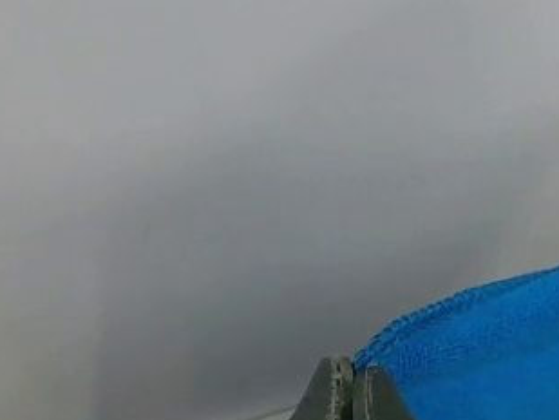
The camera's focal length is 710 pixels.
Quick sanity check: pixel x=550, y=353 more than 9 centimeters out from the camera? Yes
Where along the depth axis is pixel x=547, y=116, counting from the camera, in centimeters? Roughly 43 centimeters.
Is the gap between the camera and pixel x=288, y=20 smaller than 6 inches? No
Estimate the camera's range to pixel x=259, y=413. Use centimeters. Pixel x=259, y=413 sits about 55 centimeters away.
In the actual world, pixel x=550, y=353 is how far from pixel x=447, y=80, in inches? Looks like 8 inches.
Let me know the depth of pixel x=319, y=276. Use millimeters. Somewhere near 455 millimeters.
